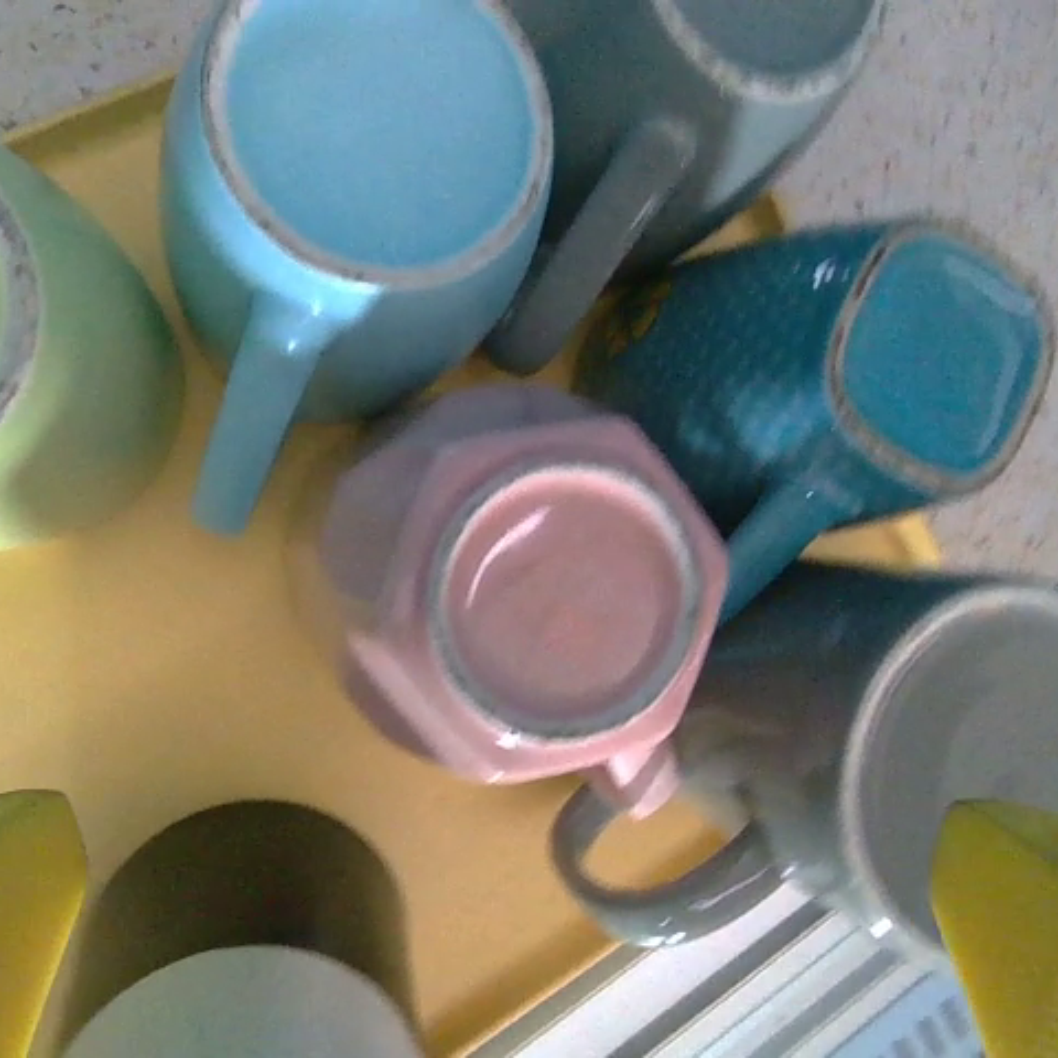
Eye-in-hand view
Measuring how far the teal mug at pixel [832, 375] is from the pink mug at pixel [523, 571], with the tape's end hooked on the teal mug at pixel [832, 375], which way does the tape run across the photo: left or right?
(1) right
(2) left
2
In a horizontally flipped copy of this photo, which side of the teal mug at pixel [832, 375] would the pink mug at pixel [523, 571] be on: right or left?
(1) right
(2) left
1
Would the grey mug at pixel [867, 699] be left of centre in a horizontally flipped copy of this image?
(1) no
(2) yes
2
